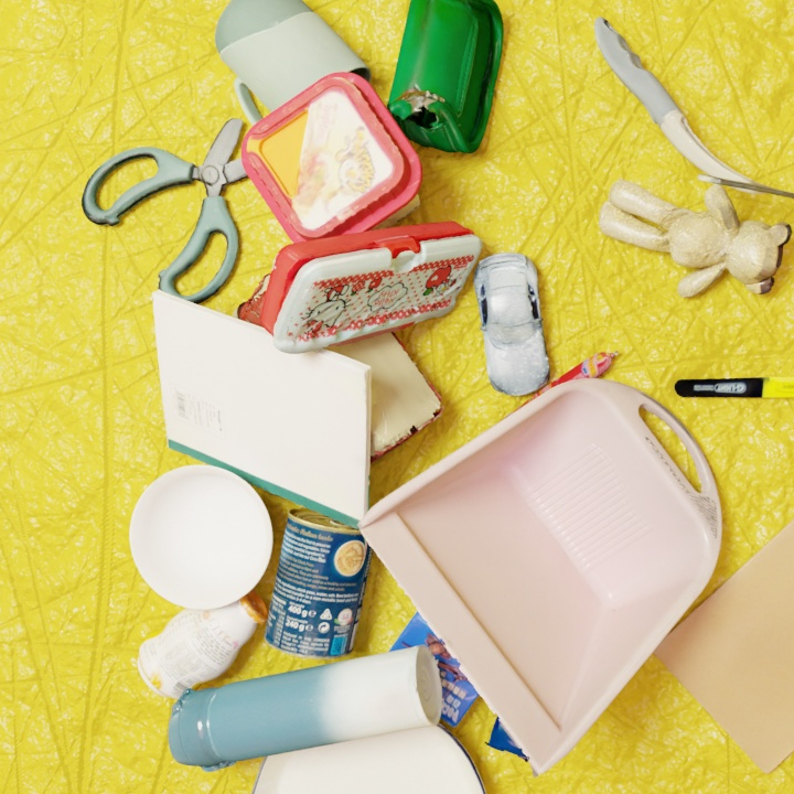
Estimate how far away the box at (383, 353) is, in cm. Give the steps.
Edge pixels: (268, 275), (416, 432)
True size across the view ≈ 17.5 cm
Size in pixels = sqrt((416 - 268)^2 + (432 - 275)^2) = 216 px
Focal length ≈ 1010 px
Distance from the camera = focal length * true size / size in pixels = 1010 * 17.5 / 216 = 81.8 cm
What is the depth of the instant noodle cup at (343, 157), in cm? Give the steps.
Edge pixels: (289, 100), (374, 227)
True size across the view ≈ 12.2 cm
Size in pixels = sqrt((374 - 289)^2 + (227 - 100)^2) = 153 px
Distance from the camera = focal length * true size / size in pixels = 1010 * 12.2 / 153 = 80.5 cm
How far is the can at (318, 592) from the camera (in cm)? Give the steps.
Edge pixels: (331, 519), (304, 657)
True size across the view ≈ 11.7 cm
Size in pixels = sqrt((331 - 304)^2 + (657 - 519)^2) = 141 px
Distance from the camera = focal length * true size / size in pixels = 1010 * 11.7 / 141 = 83.8 cm
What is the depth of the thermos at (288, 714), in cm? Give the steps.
Edge pixels: (169, 737), (440, 682)
True size across the view ≈ 22.3 cm
Size in pixels = sqrt((440 - 169)^2 + (737 - 682)^2) = 277 px
Distance from the camera = focal length * true size / size in pixels = 1010 * 22.3 / 277 = 81.3 cm
